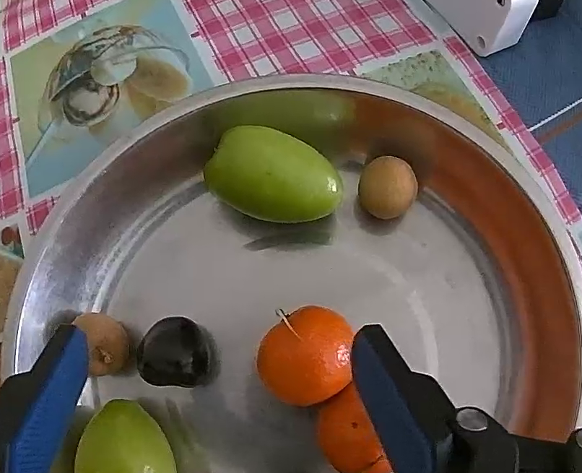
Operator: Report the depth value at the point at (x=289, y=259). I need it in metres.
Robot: 0.187 m.
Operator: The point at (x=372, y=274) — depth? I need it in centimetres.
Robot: 18.4 cm or so.
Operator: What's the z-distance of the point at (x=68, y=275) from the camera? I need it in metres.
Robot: About 0.166 m from the camera.
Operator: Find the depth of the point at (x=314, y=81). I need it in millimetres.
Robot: It's about 177 mm away.
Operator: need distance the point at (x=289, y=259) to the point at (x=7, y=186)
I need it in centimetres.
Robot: They're about 15.5 cm apart.
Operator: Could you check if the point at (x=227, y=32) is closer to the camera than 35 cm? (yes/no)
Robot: Yes
